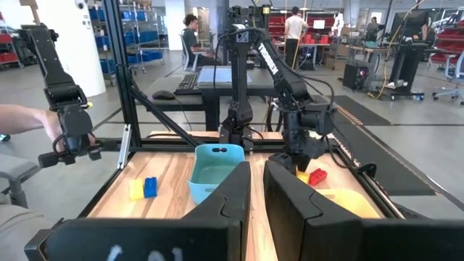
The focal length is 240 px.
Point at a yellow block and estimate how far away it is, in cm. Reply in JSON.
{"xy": [135, 189], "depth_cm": 62.7}
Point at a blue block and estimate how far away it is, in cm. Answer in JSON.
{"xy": [150, 180], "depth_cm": 64.5}
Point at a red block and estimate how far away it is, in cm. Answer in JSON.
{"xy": [317, 175], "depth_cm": 69.5}
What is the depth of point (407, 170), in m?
2.251
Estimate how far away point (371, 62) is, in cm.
459.9
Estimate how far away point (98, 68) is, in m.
3.950
